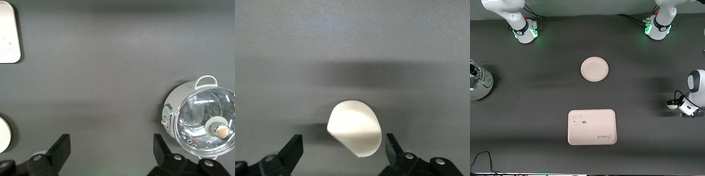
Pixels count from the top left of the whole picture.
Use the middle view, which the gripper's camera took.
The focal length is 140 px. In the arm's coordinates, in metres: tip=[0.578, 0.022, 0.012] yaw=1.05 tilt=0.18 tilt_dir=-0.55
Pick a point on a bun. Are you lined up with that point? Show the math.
Bun: pixel (354, 127)
Where the gripper would land: (344, 143)
Offset right in the picture ≈ 0.012 m
Offset up in the picture ≈ 0.024 m
Picture right, in the arm's axes = (cos(yaw), sin(yaw)) = (cos(1.05), sin(1.05)) = (0.498, 0.867)
Picture up, in the arm's axes = (-sin(yaw), cos(yaw)) = (-0.867, 0.498)
Move = offset right × picture right + offset up × picture up = 0.012 × (0.498, 0.867) + 0.024 × (-0.867, 0.498) = (-0.015, 0.022) m
Goal = tip + move = (0.578, 0.022) + (-0.015, 0.022) = (0.563, 0.044) m
Length of the move = √((-0.015)² + 0.022²) = 0.027 m
Lined up (within 0.02 m)? 0.027 ≥ 0.02, so no
